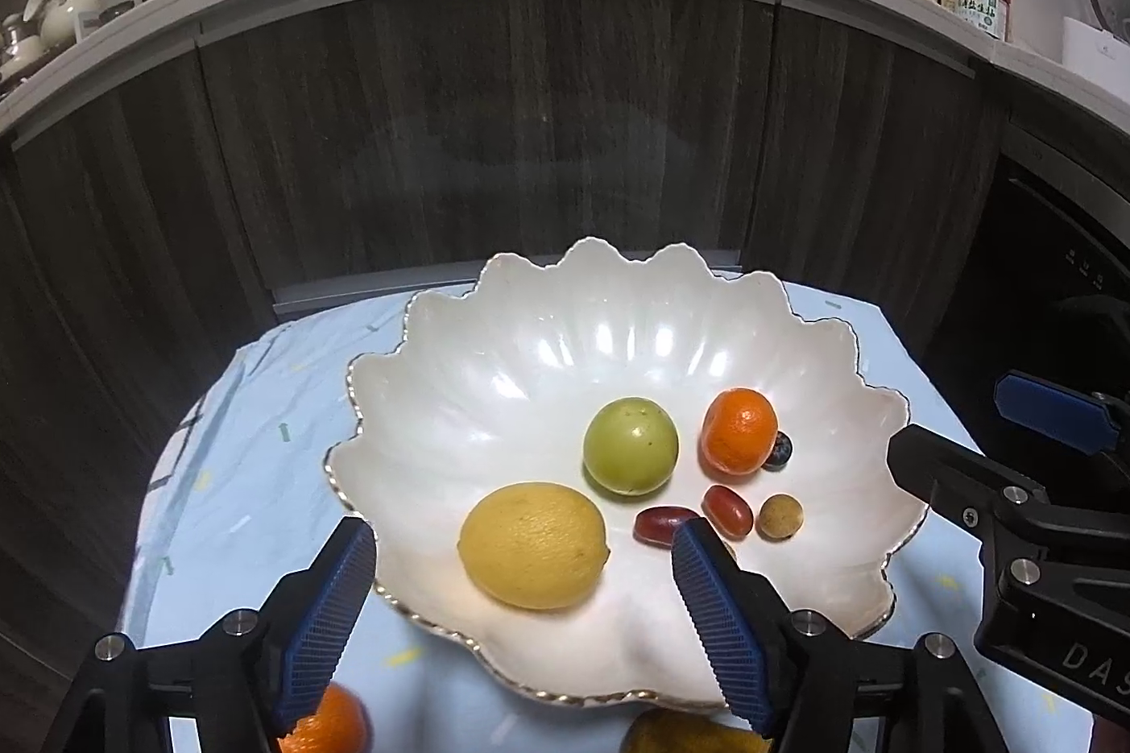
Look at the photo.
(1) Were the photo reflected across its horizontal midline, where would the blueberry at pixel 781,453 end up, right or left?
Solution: right
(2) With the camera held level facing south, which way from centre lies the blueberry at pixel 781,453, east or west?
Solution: west
